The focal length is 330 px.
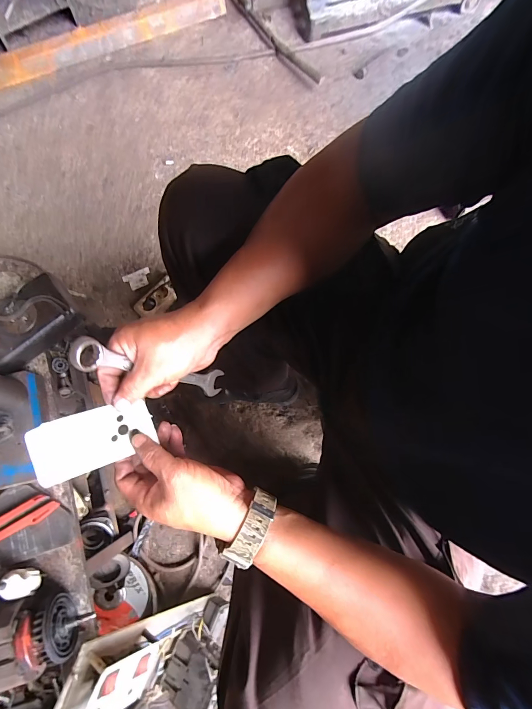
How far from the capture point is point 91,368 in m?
0.272

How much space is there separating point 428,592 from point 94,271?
96.7cm

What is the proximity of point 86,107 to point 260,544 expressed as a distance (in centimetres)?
128.8

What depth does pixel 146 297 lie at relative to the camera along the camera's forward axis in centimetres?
83.3

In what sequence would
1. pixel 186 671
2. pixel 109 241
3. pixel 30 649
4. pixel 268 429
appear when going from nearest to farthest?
pixel 30 649 → pixel 186 671 → pixel 268 429 → pixel 109 241

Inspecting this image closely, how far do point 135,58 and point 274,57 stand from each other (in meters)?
0.425

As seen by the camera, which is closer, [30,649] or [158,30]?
[30,649]

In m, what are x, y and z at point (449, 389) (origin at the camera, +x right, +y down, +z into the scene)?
(0.181, 0.044, 0.364)

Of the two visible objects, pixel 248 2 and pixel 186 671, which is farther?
pixel 248 2

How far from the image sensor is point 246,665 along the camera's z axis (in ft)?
0.872

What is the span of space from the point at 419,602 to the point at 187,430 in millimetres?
607

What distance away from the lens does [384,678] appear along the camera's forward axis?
27.5 cm

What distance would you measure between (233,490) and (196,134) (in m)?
1.078

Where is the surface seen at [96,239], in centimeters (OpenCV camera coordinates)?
(-49.5, -31.0, 93.8)

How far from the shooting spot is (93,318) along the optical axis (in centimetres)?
84.4

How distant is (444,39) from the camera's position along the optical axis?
1184 mm

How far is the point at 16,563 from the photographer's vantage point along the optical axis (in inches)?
15.28

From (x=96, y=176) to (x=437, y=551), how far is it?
1.167m

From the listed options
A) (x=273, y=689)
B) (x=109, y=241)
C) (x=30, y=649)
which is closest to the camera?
(x=273, y=689)

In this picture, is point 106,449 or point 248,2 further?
point 248,2

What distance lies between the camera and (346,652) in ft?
0.920

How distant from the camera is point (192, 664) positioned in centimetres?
49.8

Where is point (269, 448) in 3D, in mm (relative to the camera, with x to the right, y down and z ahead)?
(0, 242, 780)
